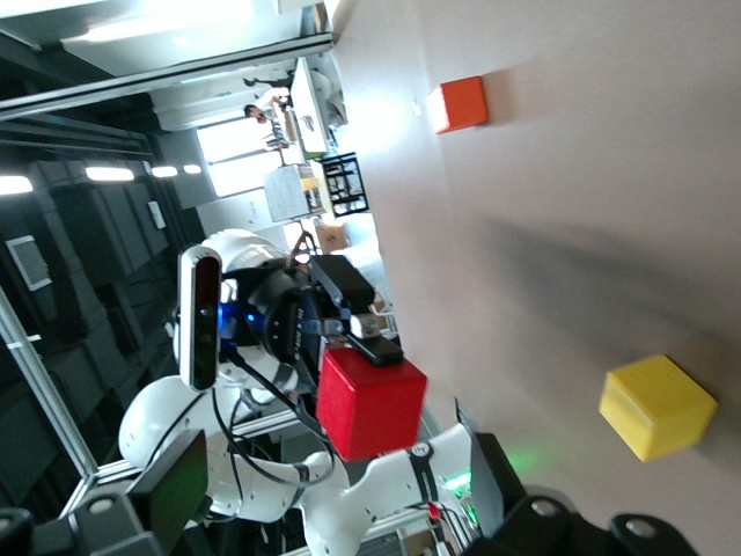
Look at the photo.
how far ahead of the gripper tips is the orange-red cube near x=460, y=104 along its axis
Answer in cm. 36.7 cm
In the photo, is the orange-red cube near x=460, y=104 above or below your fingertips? Above
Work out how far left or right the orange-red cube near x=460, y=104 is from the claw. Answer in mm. Right: 112 mm
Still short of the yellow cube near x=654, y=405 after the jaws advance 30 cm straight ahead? Nope
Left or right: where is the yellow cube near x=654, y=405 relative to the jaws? Right
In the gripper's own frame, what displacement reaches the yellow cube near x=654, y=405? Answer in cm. Right: 20.5 cm; down: 4.3 cm; forward: 13.5 cm
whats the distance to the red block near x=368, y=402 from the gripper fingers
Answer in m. 0.055 m
